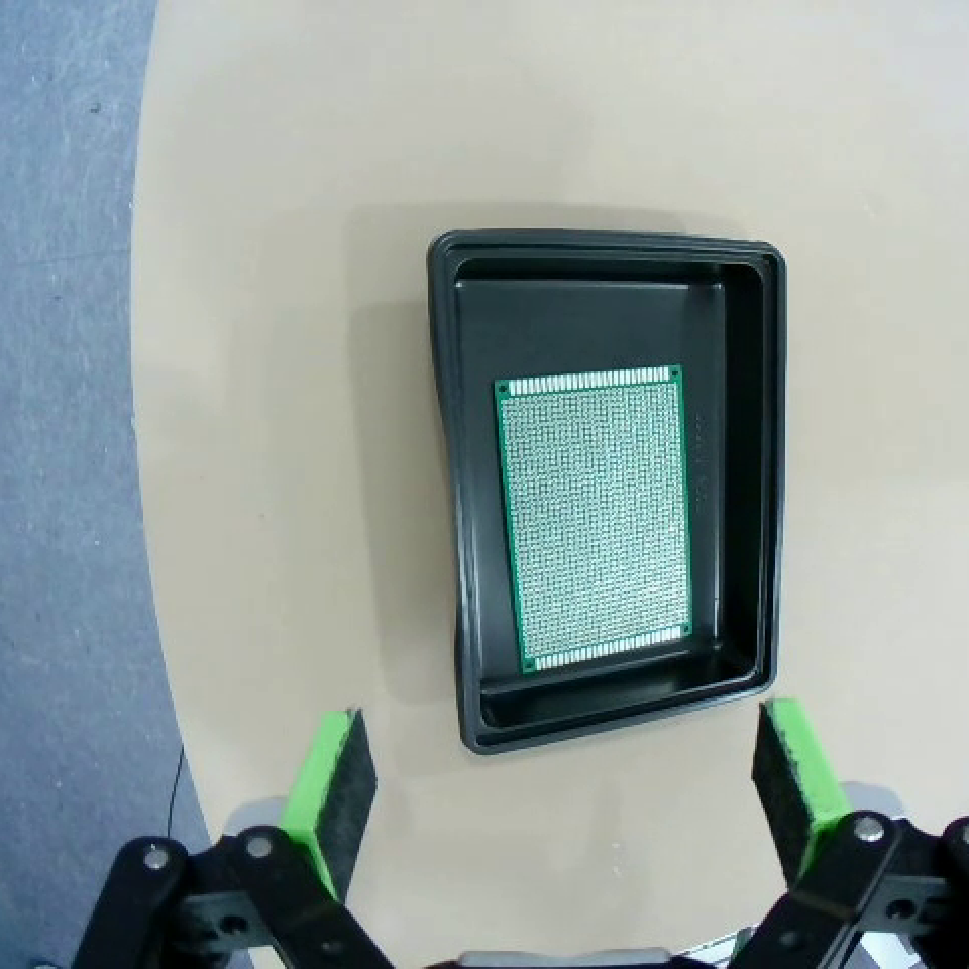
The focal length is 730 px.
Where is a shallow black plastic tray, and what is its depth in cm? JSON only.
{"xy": [525, 301], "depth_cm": 27.0}
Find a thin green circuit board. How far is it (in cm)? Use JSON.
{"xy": [592, 443], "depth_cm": 28.8}
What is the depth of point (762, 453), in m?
0.288
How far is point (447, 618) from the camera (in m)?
0.282
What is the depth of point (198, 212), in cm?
22.4
